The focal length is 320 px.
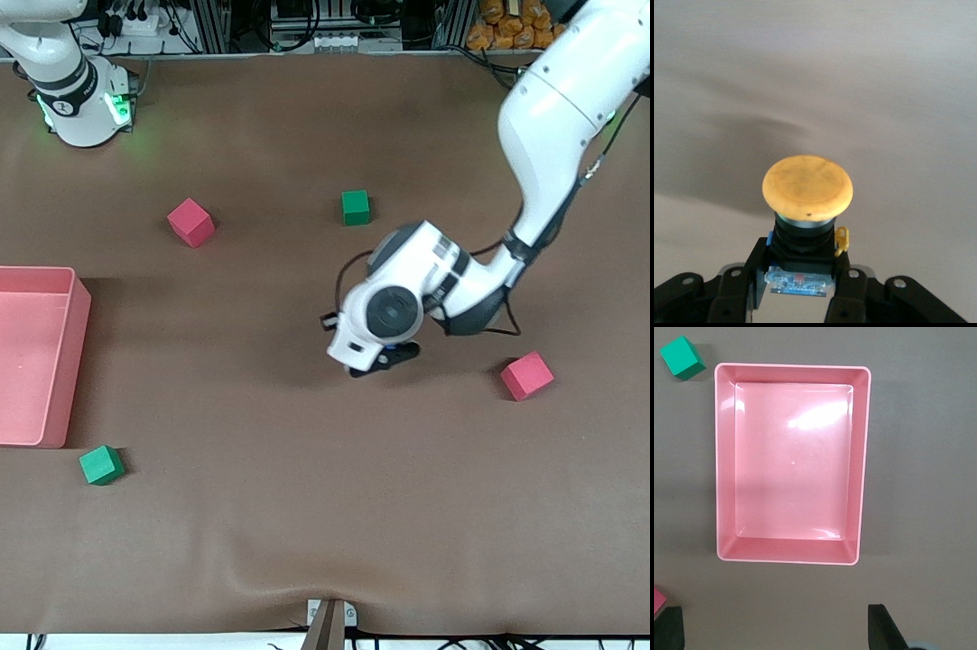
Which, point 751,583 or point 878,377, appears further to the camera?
point 751,583

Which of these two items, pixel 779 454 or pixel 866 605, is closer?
pixel 779 454

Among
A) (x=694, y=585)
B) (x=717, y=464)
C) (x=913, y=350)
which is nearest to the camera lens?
(x=717, y=464)

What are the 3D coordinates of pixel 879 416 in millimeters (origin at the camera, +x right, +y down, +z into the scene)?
(118, -133, 594)

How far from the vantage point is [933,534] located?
0.635 meters

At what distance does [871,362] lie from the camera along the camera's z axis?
578 mm

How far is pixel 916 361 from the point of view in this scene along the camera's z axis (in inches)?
22.87

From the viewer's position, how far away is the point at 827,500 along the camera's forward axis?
0.616m

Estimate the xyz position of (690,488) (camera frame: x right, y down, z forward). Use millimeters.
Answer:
(-244, 0, 602)

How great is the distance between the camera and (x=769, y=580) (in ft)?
2.092

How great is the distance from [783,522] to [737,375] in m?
0.283

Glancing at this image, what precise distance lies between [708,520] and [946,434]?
485mm

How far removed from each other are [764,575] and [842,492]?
0.232 m

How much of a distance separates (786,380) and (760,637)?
0.523 metres

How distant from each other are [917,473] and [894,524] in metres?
0.107

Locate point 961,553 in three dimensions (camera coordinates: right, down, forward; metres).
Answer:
(0.293, 0.131, 0.643)

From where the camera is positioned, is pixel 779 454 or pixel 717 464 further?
pixel 779 454

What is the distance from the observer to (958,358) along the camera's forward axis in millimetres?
583

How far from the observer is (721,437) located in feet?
1.686

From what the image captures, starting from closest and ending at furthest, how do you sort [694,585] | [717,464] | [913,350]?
[717,464]
[913,350]
[694,585]

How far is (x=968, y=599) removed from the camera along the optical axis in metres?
0.660

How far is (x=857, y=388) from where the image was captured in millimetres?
555

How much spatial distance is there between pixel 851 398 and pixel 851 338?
104mm
